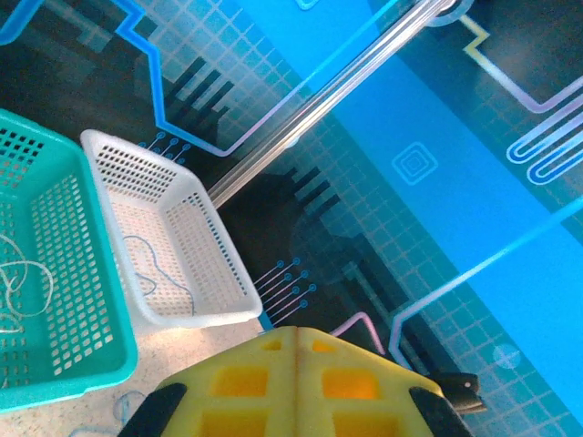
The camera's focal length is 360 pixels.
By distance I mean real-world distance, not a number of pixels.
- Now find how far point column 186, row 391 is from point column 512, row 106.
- 80.6 cm.
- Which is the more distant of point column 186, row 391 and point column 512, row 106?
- Point column 512, row 106.
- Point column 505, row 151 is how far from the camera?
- 68.0 cm.
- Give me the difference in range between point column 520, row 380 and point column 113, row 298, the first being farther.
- 24.1 cm.
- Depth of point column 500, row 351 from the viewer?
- 64.5 cm.
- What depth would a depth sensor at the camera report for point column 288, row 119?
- 86.1 cm.
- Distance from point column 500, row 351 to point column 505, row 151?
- 37.8 cm.
